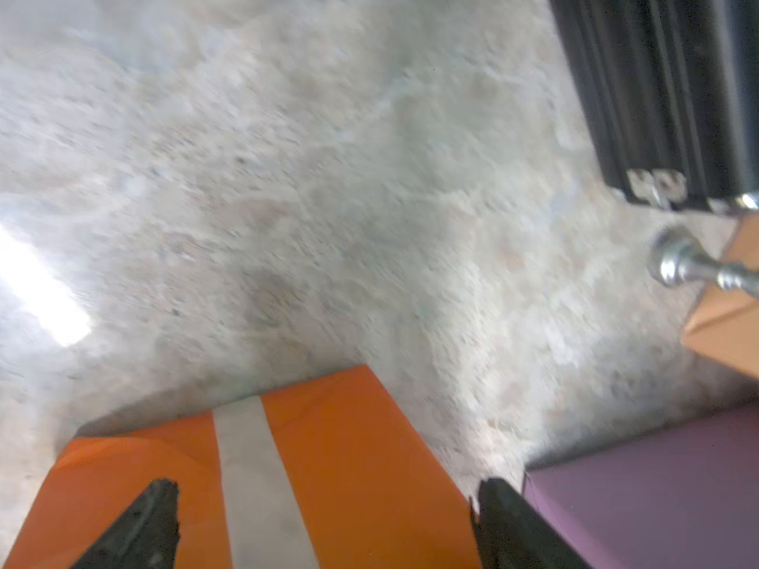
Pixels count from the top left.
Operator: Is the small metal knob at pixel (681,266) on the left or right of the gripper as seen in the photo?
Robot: right
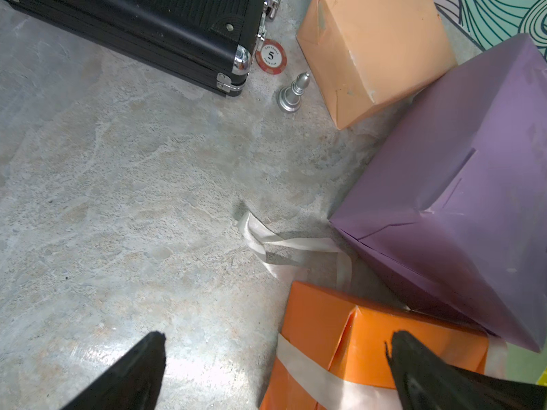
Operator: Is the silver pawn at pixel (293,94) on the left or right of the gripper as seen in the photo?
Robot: right
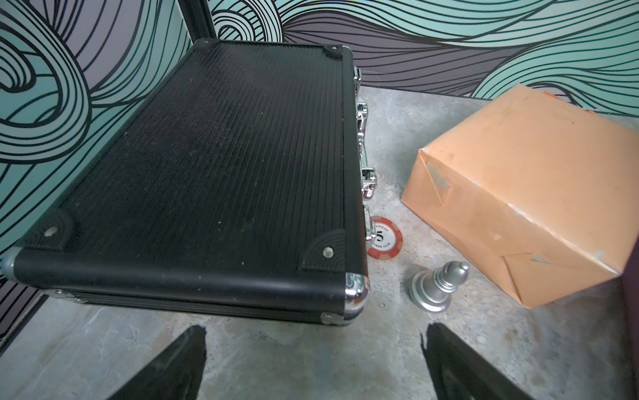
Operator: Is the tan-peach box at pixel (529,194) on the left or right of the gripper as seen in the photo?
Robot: right
